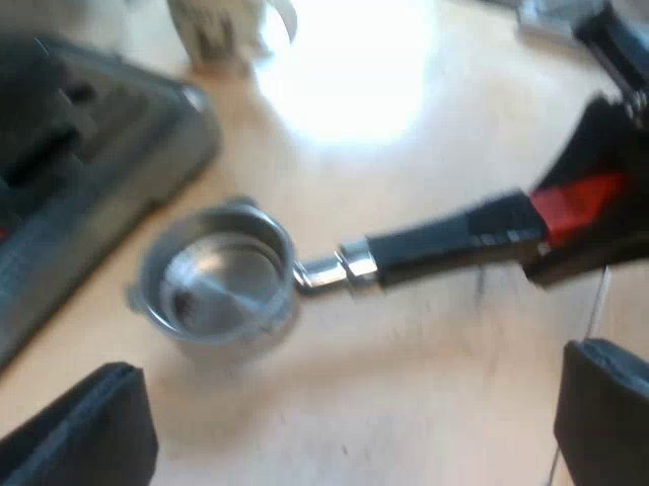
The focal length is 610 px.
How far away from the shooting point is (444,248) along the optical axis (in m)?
0.25

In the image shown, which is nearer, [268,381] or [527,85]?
[268,381]

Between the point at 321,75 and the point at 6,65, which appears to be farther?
the point at 321,75

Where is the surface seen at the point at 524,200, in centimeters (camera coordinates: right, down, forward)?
(7.9, -2.4, 25.5)

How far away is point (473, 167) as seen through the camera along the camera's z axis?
0.45 meters

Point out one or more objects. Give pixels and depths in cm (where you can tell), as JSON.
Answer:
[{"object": "white mug", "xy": [218, 30], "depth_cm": 44.7}, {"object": "metal holder", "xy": [218, 284]}]

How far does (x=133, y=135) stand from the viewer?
368 millimetres

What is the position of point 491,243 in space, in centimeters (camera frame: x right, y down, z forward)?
(6.4, -0.6, 24.7)

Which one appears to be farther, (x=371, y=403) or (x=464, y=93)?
(x=464, y=93)

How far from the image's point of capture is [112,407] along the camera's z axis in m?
0.10

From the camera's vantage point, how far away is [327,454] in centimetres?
31.2

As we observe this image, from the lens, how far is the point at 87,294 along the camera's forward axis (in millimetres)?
360

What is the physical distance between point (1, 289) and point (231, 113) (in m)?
0.22

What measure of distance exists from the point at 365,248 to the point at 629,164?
109mm

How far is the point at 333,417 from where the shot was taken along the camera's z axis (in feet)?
1.06

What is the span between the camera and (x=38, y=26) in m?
0.43

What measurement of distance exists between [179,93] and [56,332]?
164 mm

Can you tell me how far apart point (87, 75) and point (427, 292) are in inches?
10.01
